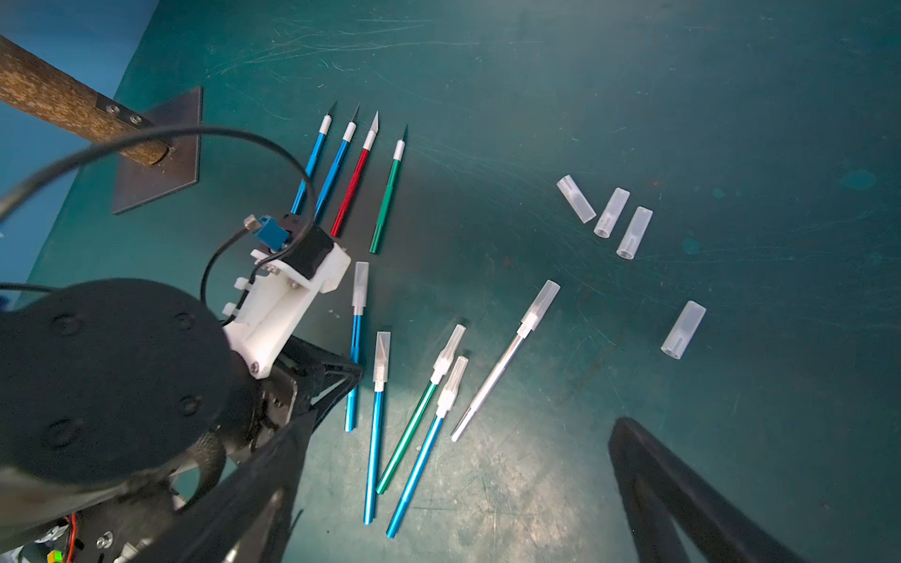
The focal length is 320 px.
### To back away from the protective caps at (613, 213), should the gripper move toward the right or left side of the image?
left

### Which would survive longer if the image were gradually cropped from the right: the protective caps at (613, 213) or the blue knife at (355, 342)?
the blue knife

